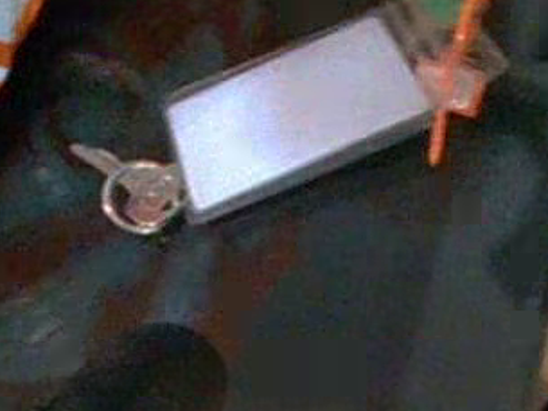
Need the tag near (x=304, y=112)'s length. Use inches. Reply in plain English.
The real-world length of the tag near (x=304, y=112) comes to approximately 3.3 inches.
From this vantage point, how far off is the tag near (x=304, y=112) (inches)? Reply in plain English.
The distance between the lens and the tag near (x=304, y=112) is 9.5 inches.
